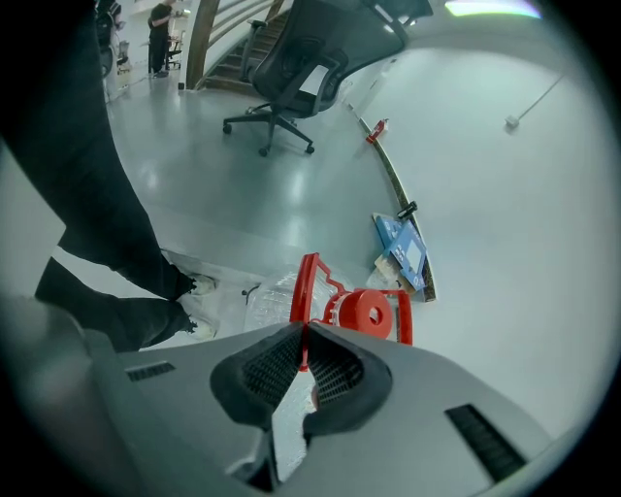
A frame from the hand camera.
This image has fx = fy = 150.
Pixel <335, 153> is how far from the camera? 1169 millimeters
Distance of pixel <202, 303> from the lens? 563 millimeters
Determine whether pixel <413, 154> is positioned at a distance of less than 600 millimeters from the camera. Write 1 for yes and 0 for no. 0
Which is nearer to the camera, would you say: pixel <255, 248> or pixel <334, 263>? Pixel <255, 248>
